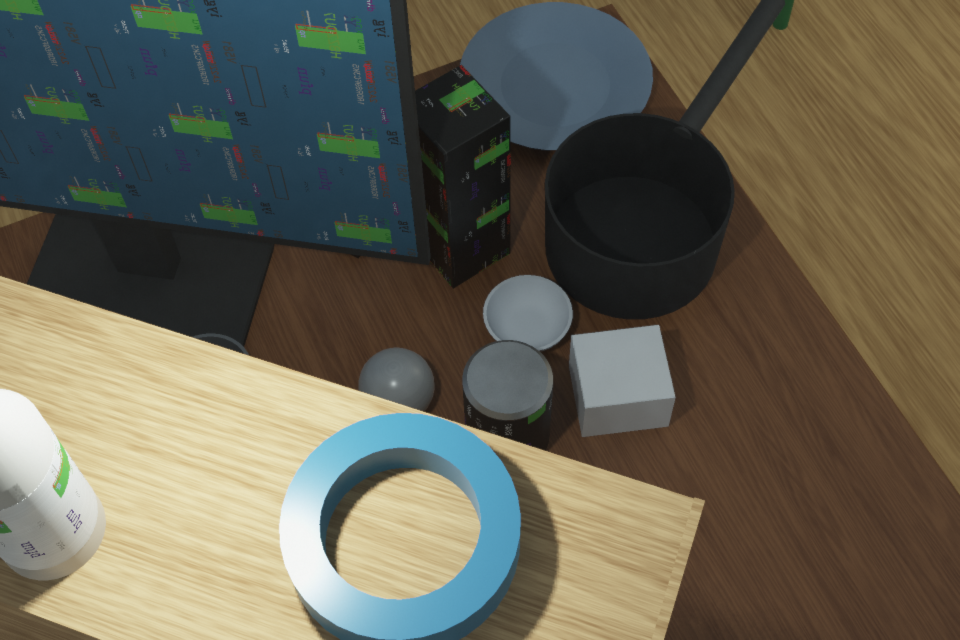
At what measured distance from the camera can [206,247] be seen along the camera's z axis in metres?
1.251

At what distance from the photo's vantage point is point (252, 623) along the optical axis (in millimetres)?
615

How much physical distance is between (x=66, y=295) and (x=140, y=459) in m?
0.615

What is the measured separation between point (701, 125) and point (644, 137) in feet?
0.185

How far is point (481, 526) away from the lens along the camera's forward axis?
61.2cm

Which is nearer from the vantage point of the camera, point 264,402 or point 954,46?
point 264,402

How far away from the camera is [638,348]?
1.132m

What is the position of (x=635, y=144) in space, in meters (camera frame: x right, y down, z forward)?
(0.149, -0.168, 1.250)

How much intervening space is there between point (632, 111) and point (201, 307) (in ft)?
1.537

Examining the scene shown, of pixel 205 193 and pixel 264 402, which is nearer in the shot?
pixel 264 402

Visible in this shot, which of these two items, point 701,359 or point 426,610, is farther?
point 701,359

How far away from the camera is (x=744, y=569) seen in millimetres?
1089

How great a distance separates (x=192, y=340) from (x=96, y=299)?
1.869 feet

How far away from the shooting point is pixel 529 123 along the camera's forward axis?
132.6cm

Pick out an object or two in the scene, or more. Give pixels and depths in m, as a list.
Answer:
- monitor [207, 146]: 1.020 m
- bowl [528, 311]: 1.215 m

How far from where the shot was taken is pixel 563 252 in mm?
1176

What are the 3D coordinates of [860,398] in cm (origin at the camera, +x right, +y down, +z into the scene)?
(34.0, 7.0, 116.7)

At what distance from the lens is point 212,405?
674 mm
